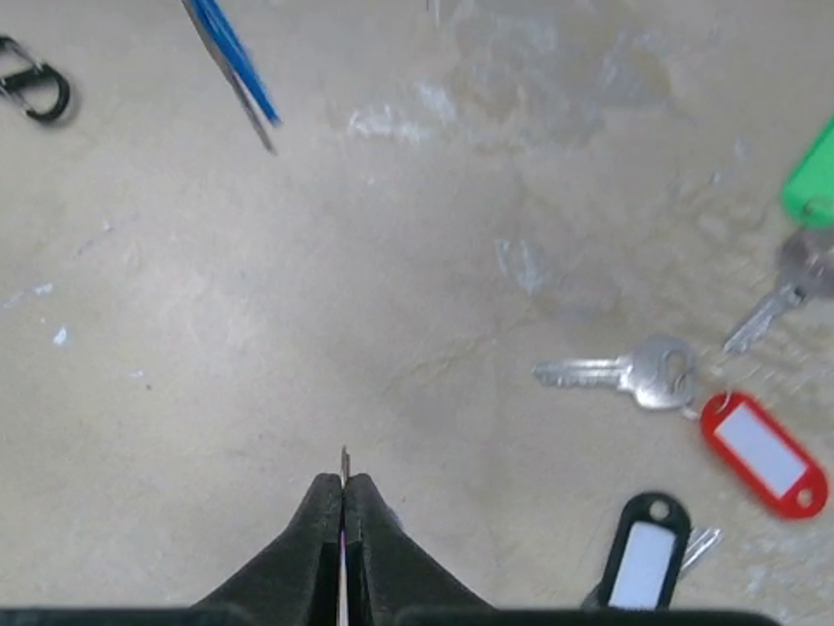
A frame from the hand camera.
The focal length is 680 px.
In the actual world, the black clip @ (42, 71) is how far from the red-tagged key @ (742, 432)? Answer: 0.304 m.
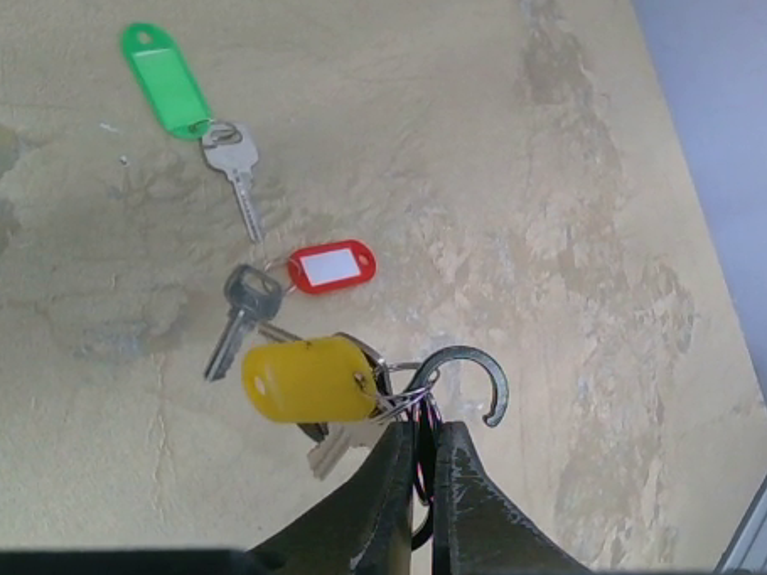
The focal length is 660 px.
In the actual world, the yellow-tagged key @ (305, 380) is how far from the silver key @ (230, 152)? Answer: 0.167 m.
